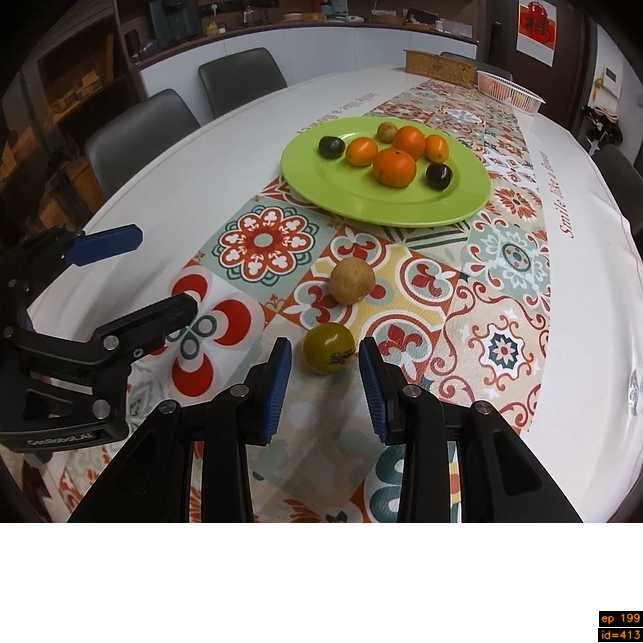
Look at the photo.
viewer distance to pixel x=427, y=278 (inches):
6.5
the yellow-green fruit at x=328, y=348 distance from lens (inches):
4.8
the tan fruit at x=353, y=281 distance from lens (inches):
5.6
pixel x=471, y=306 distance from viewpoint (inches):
5.9
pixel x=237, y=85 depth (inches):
28.6
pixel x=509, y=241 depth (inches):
7.1
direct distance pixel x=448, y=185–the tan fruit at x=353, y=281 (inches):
5.7
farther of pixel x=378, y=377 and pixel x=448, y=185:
pixel x=448, y=185
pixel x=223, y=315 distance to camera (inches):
6.4
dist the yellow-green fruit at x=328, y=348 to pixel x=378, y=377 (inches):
1.6
